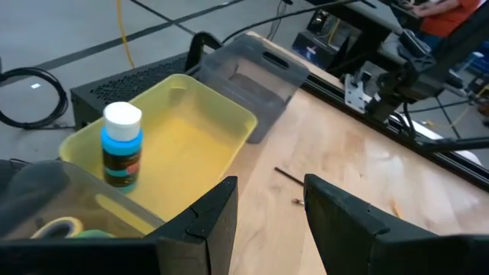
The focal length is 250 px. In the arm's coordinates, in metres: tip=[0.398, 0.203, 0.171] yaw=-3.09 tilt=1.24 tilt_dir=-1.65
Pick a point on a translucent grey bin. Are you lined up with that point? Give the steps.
Translucent grey bin: at (46, 190)
Going straight down, the gripper lands: below the image
Error right in the image ≈ -0.125 m
Error up in the image ≈ 0.039 m
Image right, in the arm's axes = (cos(yaw), sin(yaw)) = (cos(-3.09), sin(-3.09)) = (-0.999, -0.052)
Image up, in the arm's axes = (-sin(yaw), cos(yaw)) = (0.052, -0.999)
Move = error right × image right + error up × image up = -0.125 × (-0.999, -0.052) + 0.039 × (0.052, -0.999) = (0.127, -0.032) m
New position = tip + move = (0.398, 0.203) + (0.127, -0.032) = (0.525, 0.171) m
Distance to move = √(0.127² + (-0.032)²) = 0.131 m
Lined up (within 0.02 m)? 0.131 ≥ 0.02, so no
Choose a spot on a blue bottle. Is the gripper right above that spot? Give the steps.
Blue bottle: at (121, 149)
Going straight down, the gripper lands: below the image
Error right in the image ≈ -0.089 m
Error up in the image ≈ 0.082 m
Image right, in the arm's axes = (cos(yaw), sin(yaw)) = (cos(-3.09), sin(-3.09)) = (-0.999, -0.052)
Image up, in the arm's axes = (-sin(yaw), cos(yaw)) = (0.052, -0.999)
Move = error right × image right + error up × image up = -0.089 × (-0.999, -0.052) + 0.082 × (0.052, -0.999) = (0.093, -0.077) m
New position = tip + move = (0.398, 0.203) + (0.093, -0.077) = (0.491, 0.126) m
Distance to move = √(0.093² + (-0.077)²) = 0.121 m
Lined up (within 0.02 m)? 0.121 ≥ 0.02, so no
